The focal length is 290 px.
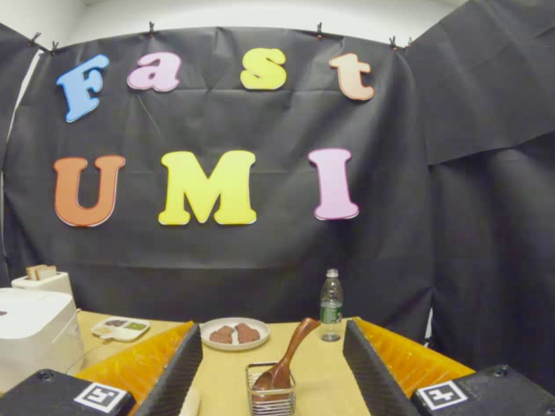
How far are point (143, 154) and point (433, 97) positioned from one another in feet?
3.892

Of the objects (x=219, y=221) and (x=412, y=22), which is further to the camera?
(x=412, y=22)

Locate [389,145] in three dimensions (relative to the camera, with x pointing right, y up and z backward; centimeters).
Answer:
(45.8, 28.9, -106.9)

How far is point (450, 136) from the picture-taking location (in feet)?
3.003

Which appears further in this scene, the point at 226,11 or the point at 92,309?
the point at 226,11

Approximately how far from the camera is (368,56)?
43.35 inches

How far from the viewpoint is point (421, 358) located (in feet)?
0.305

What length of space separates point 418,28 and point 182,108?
1375mm

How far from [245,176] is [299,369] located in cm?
72.8

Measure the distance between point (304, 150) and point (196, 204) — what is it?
1.491 feet

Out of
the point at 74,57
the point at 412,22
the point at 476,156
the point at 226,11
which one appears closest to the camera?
the point at 476,156

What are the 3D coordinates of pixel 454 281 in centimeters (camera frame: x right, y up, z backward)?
(67.9, -31.0, -89.9)

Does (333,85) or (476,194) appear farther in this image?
(333,85)

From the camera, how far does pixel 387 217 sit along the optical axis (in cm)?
103.6

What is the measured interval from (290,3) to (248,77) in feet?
2.127

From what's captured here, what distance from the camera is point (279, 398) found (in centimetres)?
34.1

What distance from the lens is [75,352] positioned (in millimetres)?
371

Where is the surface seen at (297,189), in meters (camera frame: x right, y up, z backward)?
(0.073, 0.073, -1.013)

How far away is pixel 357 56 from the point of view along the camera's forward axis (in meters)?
1.095

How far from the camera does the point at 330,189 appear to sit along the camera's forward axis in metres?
1.013

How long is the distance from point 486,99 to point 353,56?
64.2cm

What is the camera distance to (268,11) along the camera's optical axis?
3.527 ft

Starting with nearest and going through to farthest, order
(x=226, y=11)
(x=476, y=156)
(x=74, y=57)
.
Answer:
(x=476, y=156)
(x=74, y=57)
(x=226, y=11)
